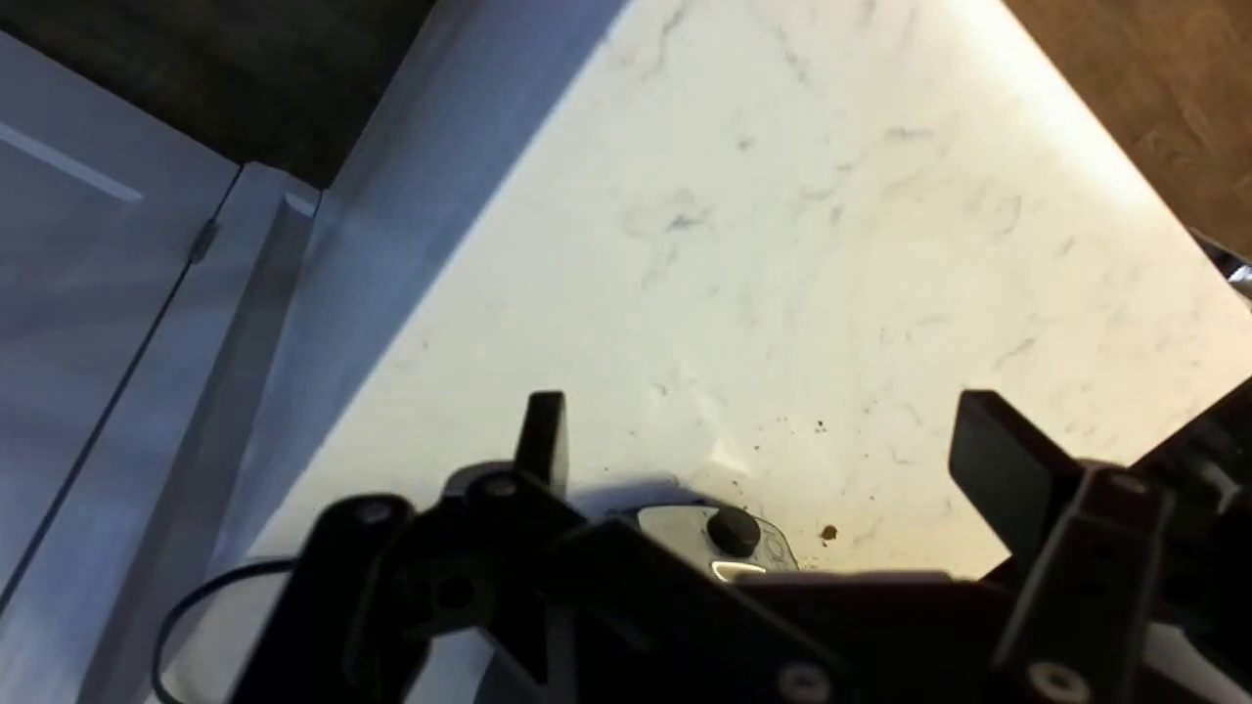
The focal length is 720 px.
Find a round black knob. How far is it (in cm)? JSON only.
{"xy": [732, 526], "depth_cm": 38.6}
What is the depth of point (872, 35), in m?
0.292
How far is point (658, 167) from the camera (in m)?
0.305
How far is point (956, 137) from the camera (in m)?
0.326
